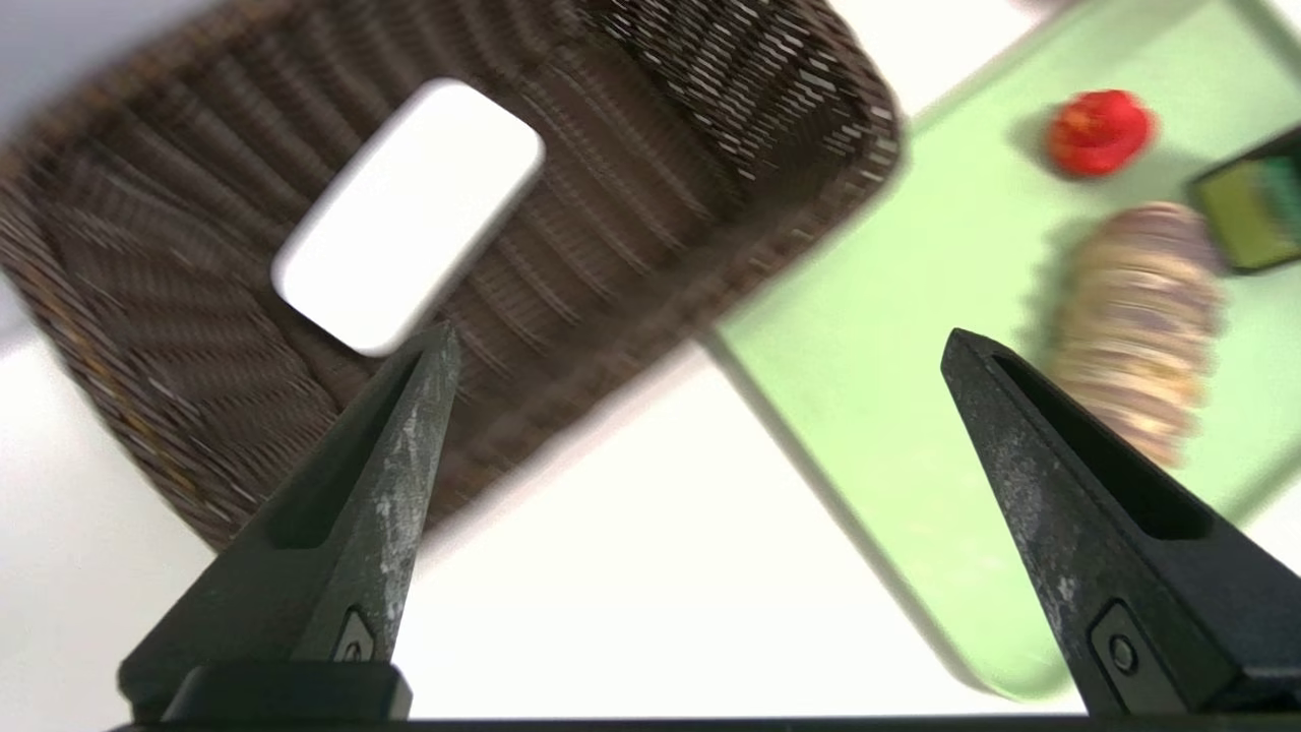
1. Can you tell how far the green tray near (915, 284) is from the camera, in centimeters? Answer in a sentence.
The z-distance from the camera to the green tray near (915, 284) is 34.9 centimeters.
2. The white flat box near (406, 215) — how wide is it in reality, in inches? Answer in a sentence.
Measured across, the white flat box near (406, 215) comes to 2.8 inches.
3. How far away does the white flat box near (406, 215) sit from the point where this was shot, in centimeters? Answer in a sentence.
The camera sees the white flat box near (406, 215) at a depth of 29.8 centimeters.
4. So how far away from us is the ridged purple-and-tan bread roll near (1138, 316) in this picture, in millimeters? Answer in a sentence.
The ridged purple-and-tan bread roll near (1138, 316) lies at roughly 310 millimeters from the camera.
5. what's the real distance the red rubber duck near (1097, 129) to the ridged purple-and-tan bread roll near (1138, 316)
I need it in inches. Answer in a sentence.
The distance separating the red rubber duck near (1097, 129) and the ridged purple-and-tan bread roll near (1138, 316) is roughly 3.9 inches.
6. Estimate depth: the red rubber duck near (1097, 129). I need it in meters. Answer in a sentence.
Relative to the camera, the red rubber duck near (1097, 129) sits at a depth of 0.332 meters.
